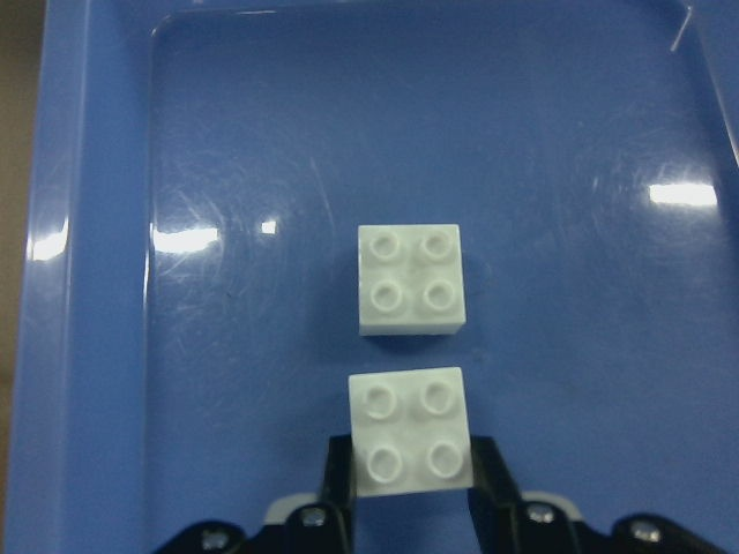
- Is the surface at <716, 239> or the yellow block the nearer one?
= Can't see any yellow block
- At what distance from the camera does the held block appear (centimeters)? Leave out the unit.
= 14.7
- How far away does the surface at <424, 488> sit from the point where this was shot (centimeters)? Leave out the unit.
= 14.2
